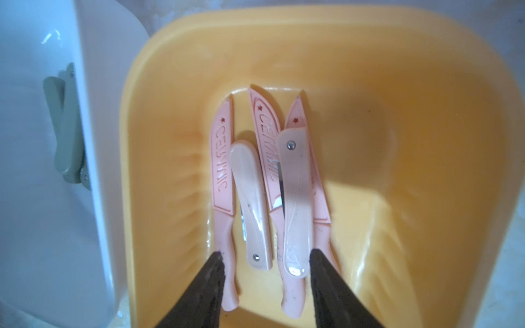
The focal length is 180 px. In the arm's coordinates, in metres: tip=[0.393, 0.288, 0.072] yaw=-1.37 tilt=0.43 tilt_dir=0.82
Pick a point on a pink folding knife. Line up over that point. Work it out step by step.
Pink folding knife: pixel (295, 198)
Going straight down, the gripper lands at: (281, 221)
Error right in the picture ≈ 0.011 m
Error up in the picture ≈ 0.019 m
Picture right, in the arm's axes = (cos(yaw), sin(yaw)) = (cos(-1.37), sin(-1.37)) = (0.199, -0.980)
Picture up, in the arm's axes = (-sin(yaw), cos(yaw)) = (0.980, 0.199)
Move = error right · picture right + error up · picture up = 0.011 · (0.199, -0.980) + 0.019 · (0.980, 0.199) = (0.021, -0.007) m
Goal = tip + move = (0.393, 0.288) + (0.021, -0.007) = (0.414, 0.281) m
Distance to move = √(0.021² + (-0.007)²) = 0.022 m
Lined up before moving (within 0.02 m)? 0.022 ≥ 0.02, so no
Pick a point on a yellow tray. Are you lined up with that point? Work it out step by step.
Yellow tray: pixel (340, 28)
Going straight down, the gripper lands at: (281, 221)
Error right in the picture ≈ 0.032 m
Error up in the picture ≈ 0.103 m
Picture right, in the arm's axes = (cos(yaw), sin(yaw)) = (cos(-1.37), sin(-1.37)) = (0.199, -0.980)
Picture up, in the arm's axes = (-sin(yaw), cos(yaw)) = (0.980, 0.199)
Move = error right · picture right + error up · picture up = 0.032 · (0.199, -0.980) + 0.103 · (0.980, 0.199) = (0.107, -0.011) m
Goal = tip + move = (0.393, 0.288) + (0.107, -0.011) = (0.500, 0.277) m
Distance to move = √(0.107² + (-0.011)²) = 0.108 m
Lined up (within 0.02 m)? 0.108 ≥ 0.02, so no
